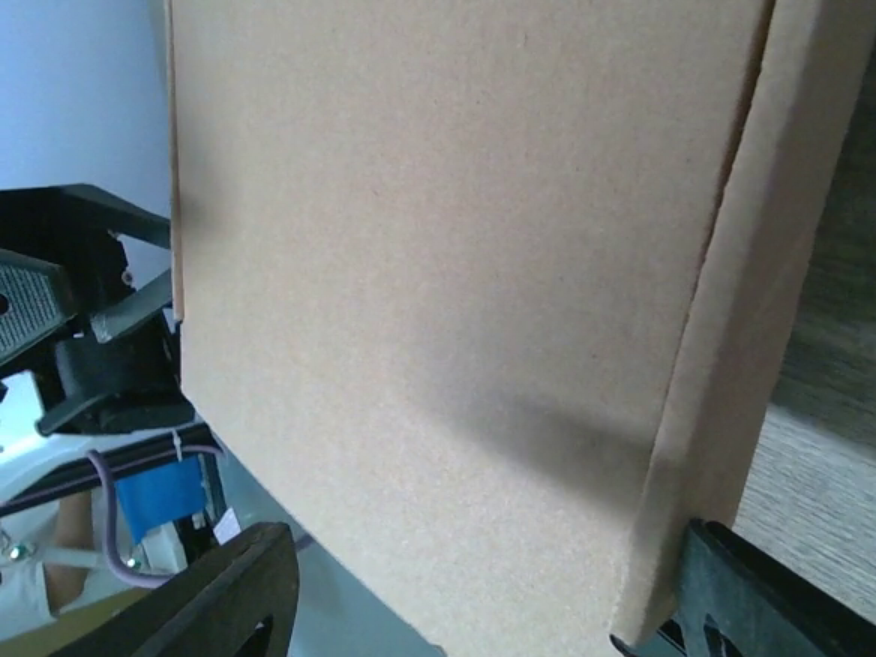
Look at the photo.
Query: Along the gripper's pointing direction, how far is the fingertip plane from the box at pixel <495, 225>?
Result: The box at pixel <495, 225> is 0.031 m ahead.
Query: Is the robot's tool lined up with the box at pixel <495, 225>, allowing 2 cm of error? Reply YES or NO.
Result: NO
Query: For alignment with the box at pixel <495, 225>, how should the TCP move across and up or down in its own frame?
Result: The gripper should go 0.001 m to the right and 0.047 m up.
